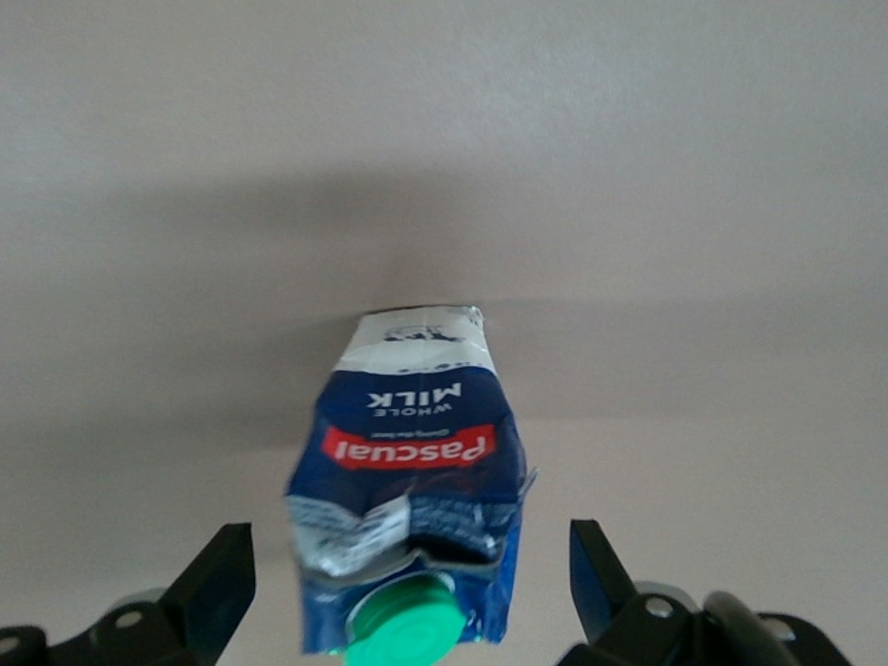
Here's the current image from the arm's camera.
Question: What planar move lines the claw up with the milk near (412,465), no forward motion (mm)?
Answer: 1 millimeter to the right and 23 millimeters up to line up with the milk near (412,465).

